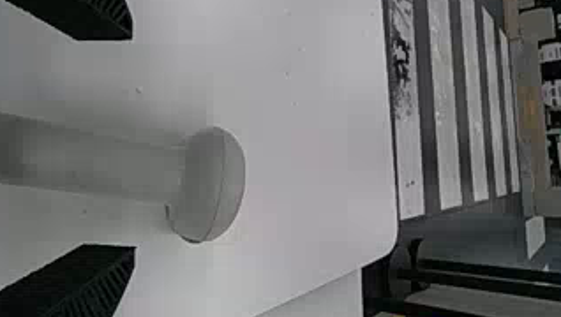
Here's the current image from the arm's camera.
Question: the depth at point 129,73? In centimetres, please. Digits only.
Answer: 24.6

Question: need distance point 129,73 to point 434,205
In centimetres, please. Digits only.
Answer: 286.4

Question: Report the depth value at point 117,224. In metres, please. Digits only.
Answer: 0.240

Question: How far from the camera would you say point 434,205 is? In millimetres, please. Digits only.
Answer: 2808

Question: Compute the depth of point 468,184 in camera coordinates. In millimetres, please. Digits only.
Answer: 3503

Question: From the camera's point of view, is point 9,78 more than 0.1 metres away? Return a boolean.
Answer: true

